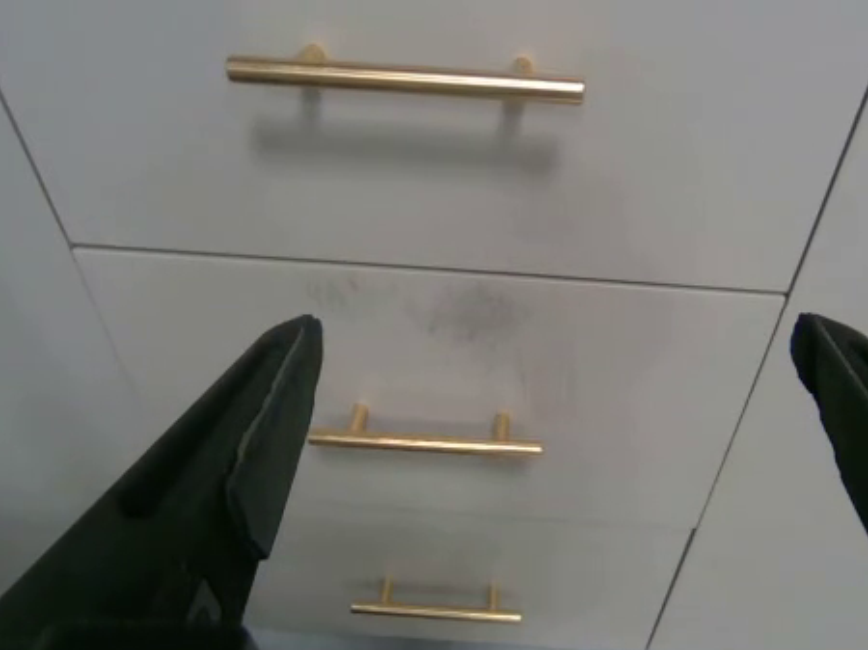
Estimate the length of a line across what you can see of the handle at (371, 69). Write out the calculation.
Real size ~ 14.3 cm
Endpoints: (226, 60), (582, 83)
Size in the image = sqrt((582 - 226)**2 + (83 - 60)**2) = 357 px
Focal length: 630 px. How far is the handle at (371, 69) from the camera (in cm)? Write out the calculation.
Depth = focal length * real size / size in the image = 630 * 14.3 / 357 = 25.2 cm
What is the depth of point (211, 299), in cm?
36.6
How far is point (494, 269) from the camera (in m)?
0.350
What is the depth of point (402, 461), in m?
0.464
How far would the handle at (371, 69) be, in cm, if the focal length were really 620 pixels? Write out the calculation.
Depth = focal length * real size / size in the image = 620 * 14.3 / 357 = 24.8 cm
